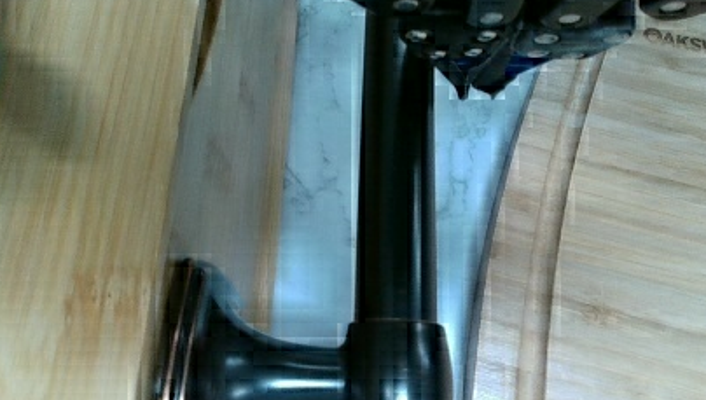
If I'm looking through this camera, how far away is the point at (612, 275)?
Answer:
0.202 meters or so.
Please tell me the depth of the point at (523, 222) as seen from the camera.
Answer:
I'd estimate 0.210 meters.
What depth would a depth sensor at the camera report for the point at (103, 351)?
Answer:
Its depth is about 0.094 meters.
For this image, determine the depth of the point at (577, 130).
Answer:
About 0.223 meters.
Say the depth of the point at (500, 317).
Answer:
Close to 0.198 meters.
